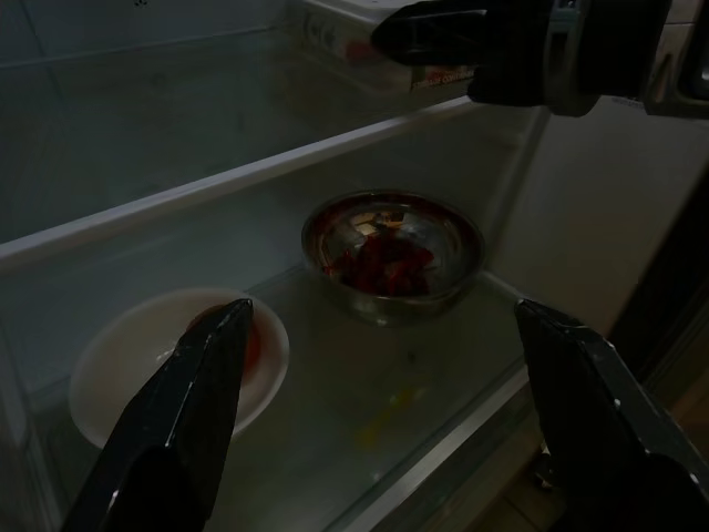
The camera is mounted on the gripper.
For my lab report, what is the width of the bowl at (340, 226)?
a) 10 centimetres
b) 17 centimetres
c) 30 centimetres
b)
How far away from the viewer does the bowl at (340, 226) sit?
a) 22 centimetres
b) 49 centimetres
b)
